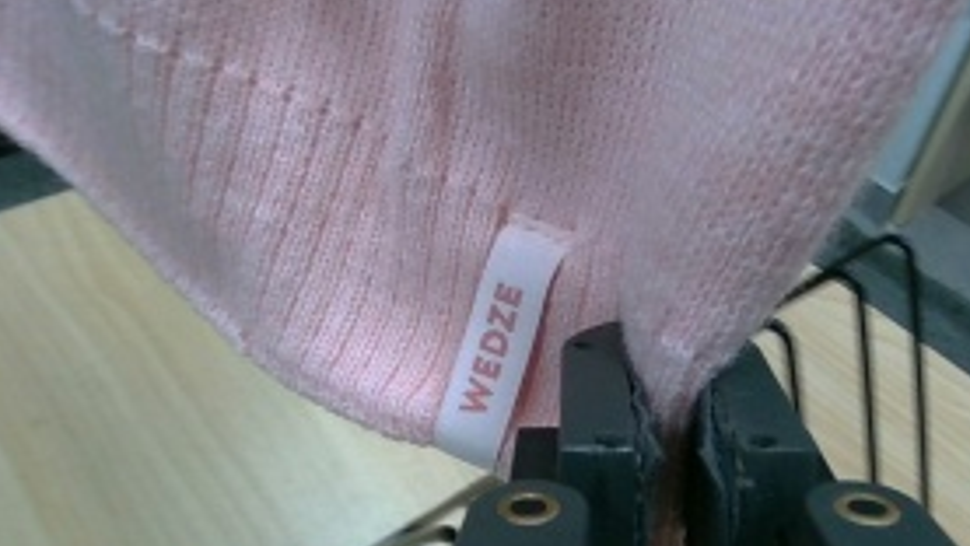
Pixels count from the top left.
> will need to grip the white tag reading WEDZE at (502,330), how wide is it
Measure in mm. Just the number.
11
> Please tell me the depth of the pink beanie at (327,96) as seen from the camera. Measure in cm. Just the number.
12.5
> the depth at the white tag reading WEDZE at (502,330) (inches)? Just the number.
5.0
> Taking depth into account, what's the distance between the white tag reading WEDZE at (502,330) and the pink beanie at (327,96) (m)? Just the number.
0.048
